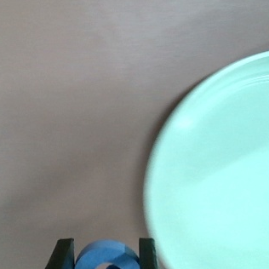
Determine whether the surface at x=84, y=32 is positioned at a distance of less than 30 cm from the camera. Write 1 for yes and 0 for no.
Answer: 1
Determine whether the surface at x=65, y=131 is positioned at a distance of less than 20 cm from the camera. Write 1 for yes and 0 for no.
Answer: 0
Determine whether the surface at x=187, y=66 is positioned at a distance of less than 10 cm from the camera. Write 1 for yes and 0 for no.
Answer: 0
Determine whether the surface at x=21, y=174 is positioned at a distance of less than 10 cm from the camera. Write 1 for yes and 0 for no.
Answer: 0
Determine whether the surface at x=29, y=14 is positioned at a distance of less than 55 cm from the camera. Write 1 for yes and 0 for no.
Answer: 1
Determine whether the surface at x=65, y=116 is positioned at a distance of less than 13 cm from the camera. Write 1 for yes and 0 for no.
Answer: 0
